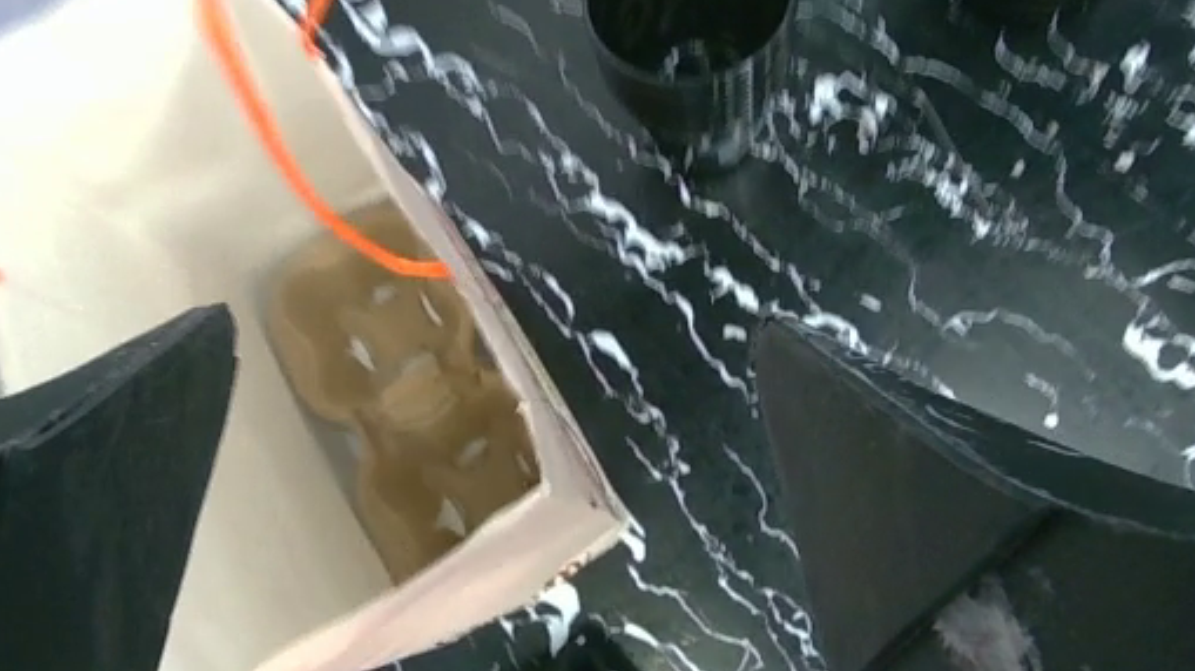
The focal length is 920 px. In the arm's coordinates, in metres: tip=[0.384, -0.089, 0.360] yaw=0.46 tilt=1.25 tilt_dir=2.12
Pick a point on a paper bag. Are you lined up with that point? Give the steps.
Paper bag: pixel (104, 170)
Where the gripper would land if lowered straight down: (670, 499)
Offset right in the picture: about -0.196 m
Offset up in the picture: about 0.111 m
Picture right, in the arm's axes = (cos(yaw), sin(yaw)) = (cos(0.46), sin(0.46)) = (0.896, 0.444)
Picture up, in the arm's axes = (-sin(yaw), cos(yaw)) = (-0.444, 0.896)
Move = offset right * picture right + offset up * picture up = -0.196 * (0.896, 0.444) + 0.111 * (-0.444, 0.896) = (-0.225, 0.012) m
Goal = tip + move = (0.384, -0.089) + (-0.225, 0.012) = (0.159, -0.077) m
Length of the move = sqrt((-0.225)^2 + 0.012^2) = 0.225 m
Lined up (within 0.02 m)? 0.225 >= 0.02, so no
